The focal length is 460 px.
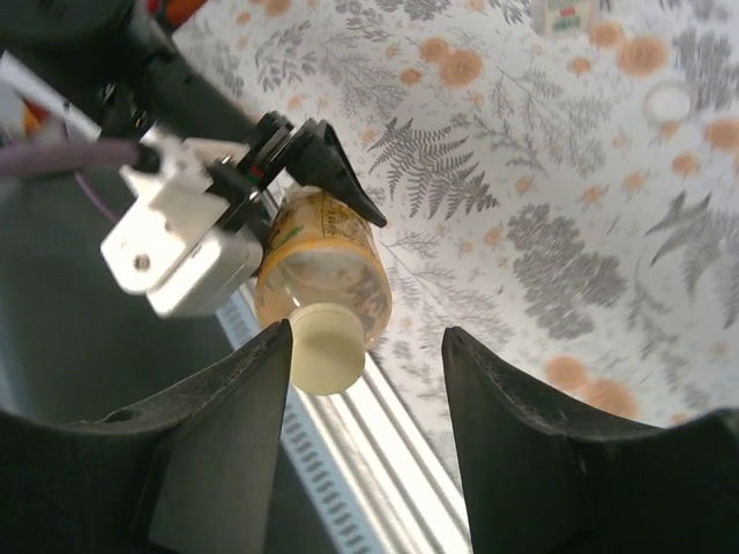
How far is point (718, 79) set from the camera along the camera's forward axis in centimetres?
40.1

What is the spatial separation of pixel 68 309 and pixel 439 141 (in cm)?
54.4

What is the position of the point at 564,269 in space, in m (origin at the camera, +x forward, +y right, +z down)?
(0.414, 0.176, -0.005)

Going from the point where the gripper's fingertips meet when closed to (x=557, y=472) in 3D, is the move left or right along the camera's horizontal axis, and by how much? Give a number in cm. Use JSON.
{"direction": "right", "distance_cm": 2.6}

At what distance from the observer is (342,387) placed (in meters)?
0.166

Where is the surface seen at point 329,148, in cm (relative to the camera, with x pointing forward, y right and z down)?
(20.9, -1.9, -5.8)

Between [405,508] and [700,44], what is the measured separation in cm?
50.5

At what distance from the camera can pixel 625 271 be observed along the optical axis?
39.6 centimetres

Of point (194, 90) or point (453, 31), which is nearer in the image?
point (194, 90)

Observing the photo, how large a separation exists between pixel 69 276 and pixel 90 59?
564 mm

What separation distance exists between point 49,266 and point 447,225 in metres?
0.580

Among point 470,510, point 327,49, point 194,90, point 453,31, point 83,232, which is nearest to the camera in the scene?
point 470,510

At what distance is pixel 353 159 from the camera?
51.3 centimetres

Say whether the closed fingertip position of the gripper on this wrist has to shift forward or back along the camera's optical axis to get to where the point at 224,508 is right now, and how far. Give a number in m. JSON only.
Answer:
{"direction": "back", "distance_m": 0.067}

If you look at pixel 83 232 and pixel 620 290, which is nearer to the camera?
pixel 620 290

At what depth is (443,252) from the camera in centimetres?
45.6

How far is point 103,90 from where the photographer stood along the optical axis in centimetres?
20.2

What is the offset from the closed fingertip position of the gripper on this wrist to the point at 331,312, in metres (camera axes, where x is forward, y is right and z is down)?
(0.018, -0.013, -0.006)

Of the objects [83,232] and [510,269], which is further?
[83,232]

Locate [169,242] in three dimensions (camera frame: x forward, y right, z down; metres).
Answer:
(0.163, -0.073, -0.012)

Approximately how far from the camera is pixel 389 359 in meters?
0.452

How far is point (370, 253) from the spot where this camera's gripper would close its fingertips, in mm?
60

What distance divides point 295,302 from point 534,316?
28.7cm

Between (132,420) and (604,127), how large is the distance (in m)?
0.469

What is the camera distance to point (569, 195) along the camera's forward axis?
425mm

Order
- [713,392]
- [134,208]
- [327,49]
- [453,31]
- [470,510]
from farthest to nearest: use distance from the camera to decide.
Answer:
[327,49] → [453,31] → [713,392] → [134,208] → [470,510]

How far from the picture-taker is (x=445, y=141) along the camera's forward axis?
479mm
